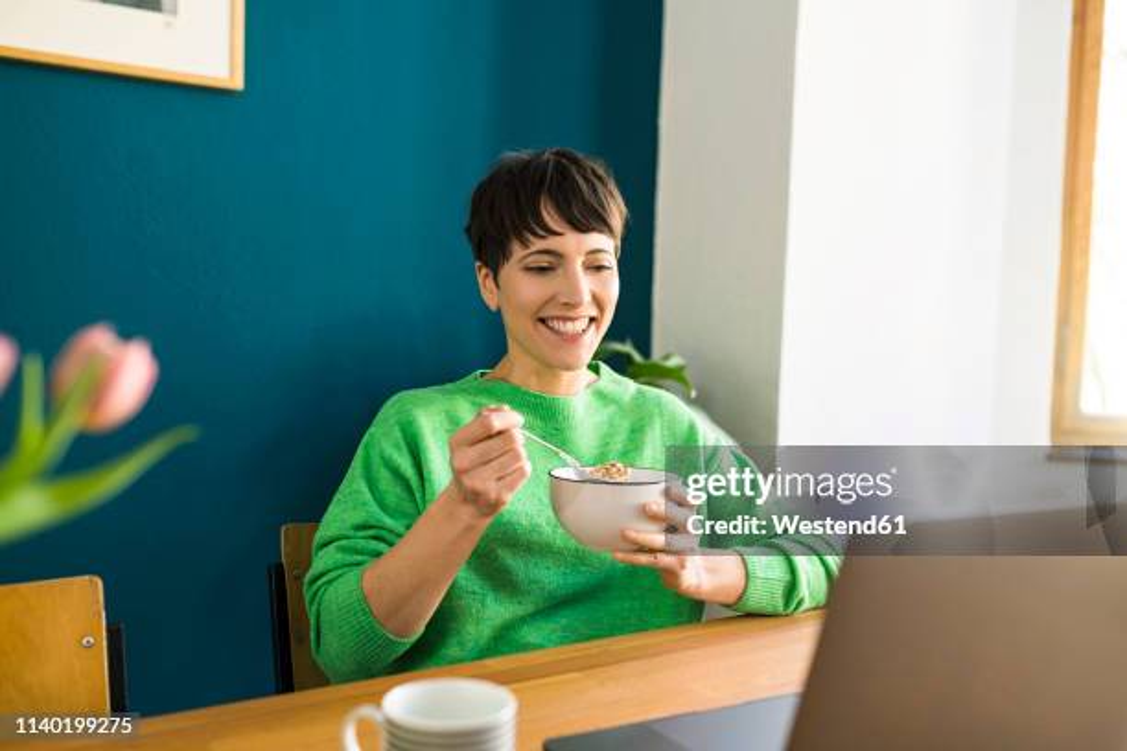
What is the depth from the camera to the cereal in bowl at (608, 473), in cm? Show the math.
Edges: (587, 471), (630, 471)
Physical span across the line of sight ≈ 4.6 cm
Apparent span = 630 - 587 = 43 px
Focal length ≈ 1010 px
Distance = focal length · physical span / apparent span = 1010 · 4.6 / 43 = 108.0 cm
